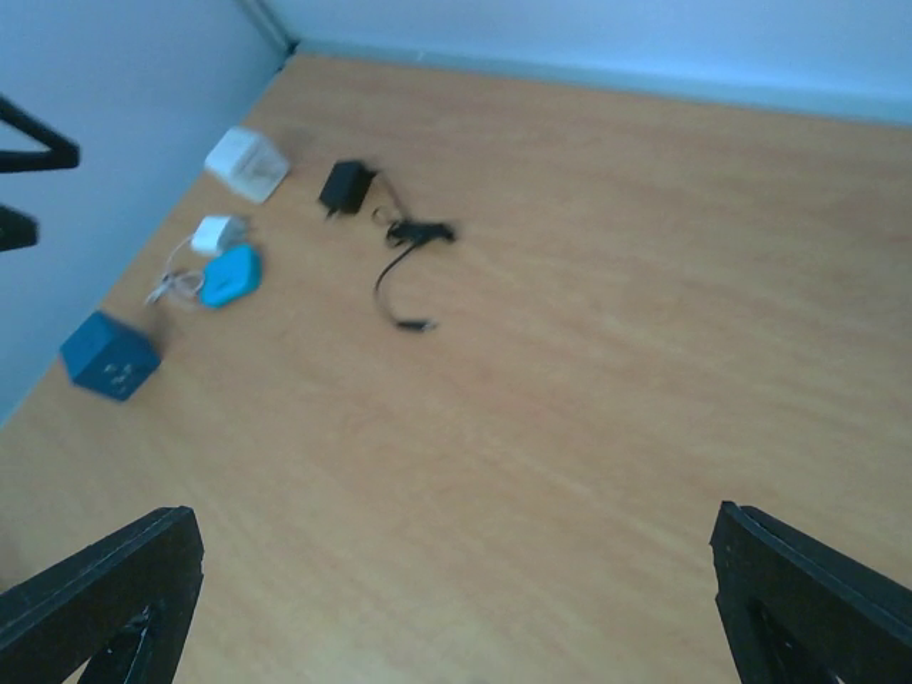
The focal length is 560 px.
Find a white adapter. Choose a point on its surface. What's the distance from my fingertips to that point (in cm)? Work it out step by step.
Where the fingertips would meet: at (455, 536), depth ≈ 9.5 cm
White adapter: at (245, 160), depth ≈ 58.7 cm
Ahead = object depth - fingertip depth = 58.7 - 9.5 = 49.2 cm
Right of the fingertips ≈ -21.8 cm
Down from the fingertips ≈ -22.1 cm
Straight-line distance = √(ahead² + right² + down²) = √(49.2² + (-21.8)² + (-22.1)²) = 58.2 cm
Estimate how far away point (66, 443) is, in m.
0.59
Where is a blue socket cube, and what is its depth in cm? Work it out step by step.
Position in the image: (109, 356)
Opposite edges: (77, 329), (137, 385)
Span in the image = √((137 - 77)² + (385 - 329)²) = 82 px
True span ≈ 8.0 cm
Depth = focal length · true span / span in the image = 560 · 8.0 / 82 = 54.6 cm
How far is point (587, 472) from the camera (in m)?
0.35
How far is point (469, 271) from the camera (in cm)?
46.1
